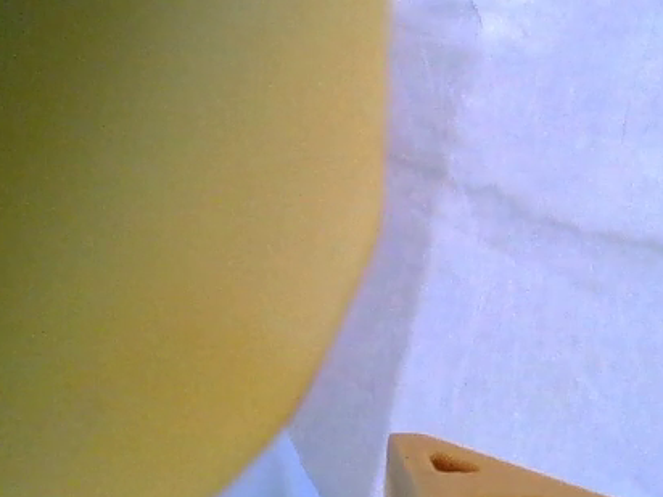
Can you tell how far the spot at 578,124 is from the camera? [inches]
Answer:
8.2
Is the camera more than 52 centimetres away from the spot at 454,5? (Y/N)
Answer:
N
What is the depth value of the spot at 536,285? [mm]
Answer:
182
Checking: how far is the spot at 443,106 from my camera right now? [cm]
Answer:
21.6
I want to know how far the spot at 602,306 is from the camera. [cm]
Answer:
17.8
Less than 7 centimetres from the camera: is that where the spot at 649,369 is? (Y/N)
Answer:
N
